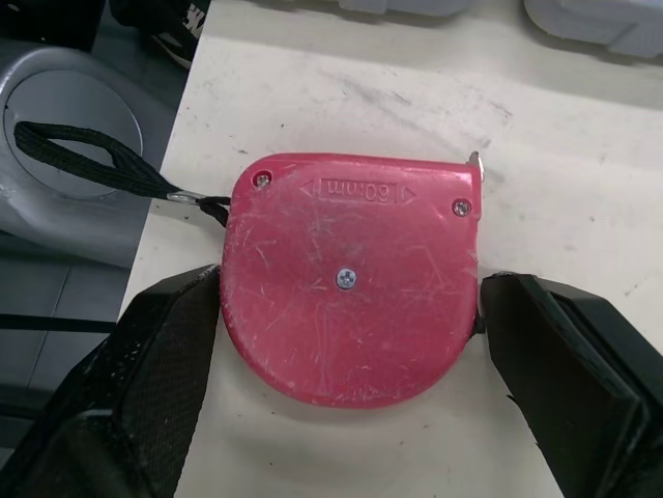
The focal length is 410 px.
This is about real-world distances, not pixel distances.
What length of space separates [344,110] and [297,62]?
0.020m

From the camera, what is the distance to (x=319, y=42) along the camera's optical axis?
118 millimetres

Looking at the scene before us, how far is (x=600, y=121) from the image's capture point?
114 mm

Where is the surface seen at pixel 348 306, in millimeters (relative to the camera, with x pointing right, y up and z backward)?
(3, -12, -85)

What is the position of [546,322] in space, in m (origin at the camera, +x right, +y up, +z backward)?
(0.037, -0.012, -0.070)

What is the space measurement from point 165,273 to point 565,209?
0.108 metres

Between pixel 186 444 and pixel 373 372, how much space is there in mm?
39

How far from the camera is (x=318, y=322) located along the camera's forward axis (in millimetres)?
85

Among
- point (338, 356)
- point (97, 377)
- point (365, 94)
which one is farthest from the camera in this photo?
point (365, 94)

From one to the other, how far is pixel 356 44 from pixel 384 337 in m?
0.085

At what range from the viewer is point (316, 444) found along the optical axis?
9.8 centimetres

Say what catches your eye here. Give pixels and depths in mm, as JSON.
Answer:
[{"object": "red tape measure", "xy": [346, 281], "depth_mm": 86}]

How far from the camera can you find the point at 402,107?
4.52 inches

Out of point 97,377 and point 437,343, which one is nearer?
point 97,377

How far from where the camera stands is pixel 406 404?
3.91 inches

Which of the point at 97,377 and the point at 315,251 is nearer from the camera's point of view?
the point at 97,377

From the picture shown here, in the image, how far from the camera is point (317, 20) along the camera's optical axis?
0.389 ft

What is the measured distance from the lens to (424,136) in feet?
0.371
